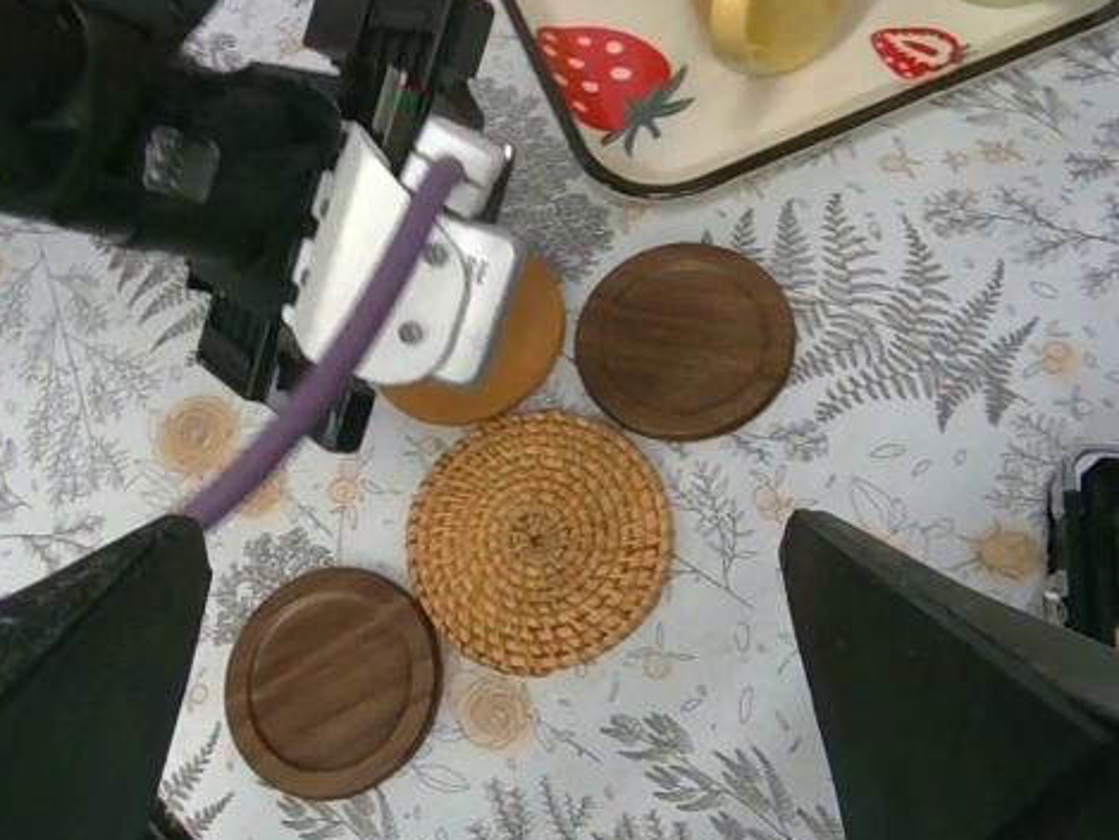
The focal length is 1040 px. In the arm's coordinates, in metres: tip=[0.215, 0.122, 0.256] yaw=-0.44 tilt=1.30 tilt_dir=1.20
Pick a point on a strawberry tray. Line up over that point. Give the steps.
Strawberry tray: pixel (688, 122)
Going straight down, the gripper lands at: (674, 729)
Offset right in the picture ≈ 0.026 m
Offset up in the picture ≈ 0.264 m
Picture right, in the arm's axes = (cos(yaw), sin(yaw)) = (cos(-0.44), sin(-0.44)) = (0.905, -0.426)
Picture up, in the arm's axes = (-sin(yaw), cos(yaw)) = (0.426, 0.905)
Move = offset right × picture right + offset up × picture up = 0.026 × (0.905, -0.426) + 0.264 × (0.426, 0.905) = (0.136, 0.228) m
Target = tip + move = (0.215, 0.122) + (0.136, 0.228) = (0.351, 0.350) m
Length of the move = √(0.136² + 0.228²) = 0.265 m
Lined up to begin with (within 0.02 m)? 0.265 ≥ 0.02, so no
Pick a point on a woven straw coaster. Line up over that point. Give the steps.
Woven straw coaster: pixel (542, 509)
Going straight down, the gripper lands at: (674, 729)
Offset right in the picture ≈ -0.046 m
Offset up in the picture ≈ 0.087 m
Picture right, in the arm's axes = (cos(yaw), sin(yaw)) = (cos(-0.44), sin(-0.44)) = (0.905, -0.426)
Picture up, in the arm's axes = (-sin(yaw), cos(yaw)) = (0.426, 0.905)
Move = offset right × picture right + offset up × picture up = -0.046 × (0.905, -0.426) + 0.087 × (0.426, 0.905) = (-0.005, 0.098) m
Target = tip + move = (0.215, 0.122) + (-0.005, 0.098) = (0.210, 0.220) m
Length of the move = √((-0.005)² + 0.098²) = 0.098 m
Lined up to begin with (within 0.02 m)? 0.098 ≥ 0.02, so no
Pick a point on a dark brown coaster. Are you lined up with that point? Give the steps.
Dark brown coaster: pixel (688, 335)
Going straight down, the gripper lands at: (674, 729)
Offset right in the picture ≈ 0.017 m
Offset up in the picture ≈ 0.156 m
Picture right, in the arm's axes = (cos(yaw), sin(yaw)) = (cos(-0.44), sin(-0.44)) = (0.905, -0.426)
Picture up, in the arm's axes = (-sin(yaw), cos(yaw)) = (0.426, 0.905)
Move = offset right × picture right + offset up × picture up = 0.017 × (0.905, -0.426) + 0.156 × (0.426, 0.905) = (0.082, 0.134) m
Target = tip + move = (0.215, 0.122) + (0.082, 0.134) = (0.297, 0.256) m
Length of the move = √(0.082² + 0.134²) = 0.157 m
Lined up (within 0.02 m)? 0.157 ≥ 0.02, so no
